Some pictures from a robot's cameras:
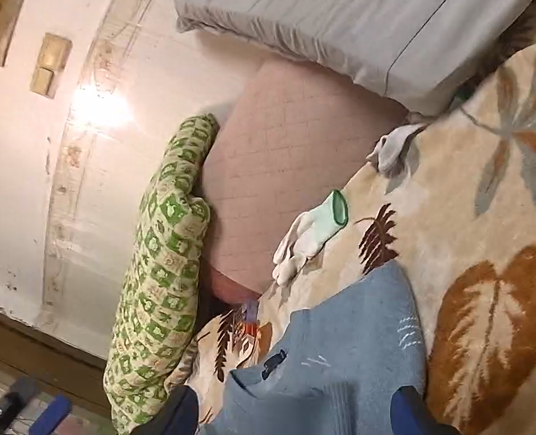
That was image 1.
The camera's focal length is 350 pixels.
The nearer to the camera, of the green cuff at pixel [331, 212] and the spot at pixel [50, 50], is the green cuff at pixel [331, 212].
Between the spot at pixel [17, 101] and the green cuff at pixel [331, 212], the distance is 92.1 centimeters.
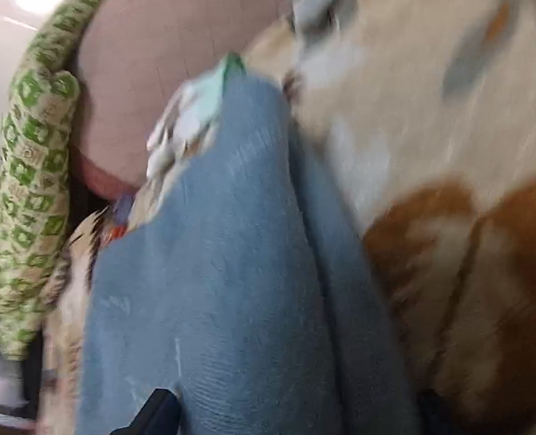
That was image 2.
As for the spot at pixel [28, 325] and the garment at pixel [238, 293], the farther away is the spot at pixel [28, 325].
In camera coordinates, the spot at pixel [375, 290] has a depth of 11.2 centimeters.
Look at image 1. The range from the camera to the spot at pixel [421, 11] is 26.9 centimeters.
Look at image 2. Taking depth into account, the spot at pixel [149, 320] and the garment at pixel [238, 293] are 11.9 centimeters apart.
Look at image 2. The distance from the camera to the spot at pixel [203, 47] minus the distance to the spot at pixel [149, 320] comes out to 15.8 centimeters.
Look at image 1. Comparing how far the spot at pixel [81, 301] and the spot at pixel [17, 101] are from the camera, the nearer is the spot at pixel [17, 101].
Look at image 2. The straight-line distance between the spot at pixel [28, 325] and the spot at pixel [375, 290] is 73.2 centimeters.
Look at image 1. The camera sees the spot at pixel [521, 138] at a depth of 23.9 centimeters.
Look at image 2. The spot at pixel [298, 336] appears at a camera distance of 8.9 centimeters.
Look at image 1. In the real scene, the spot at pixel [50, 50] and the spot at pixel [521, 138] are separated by 97.3 centimeters, point to point.
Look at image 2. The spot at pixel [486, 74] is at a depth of 12.9 centimeters.
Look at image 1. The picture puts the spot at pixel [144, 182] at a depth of 92.6 centimeters.
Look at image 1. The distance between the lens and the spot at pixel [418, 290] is 27.8 centimeters.
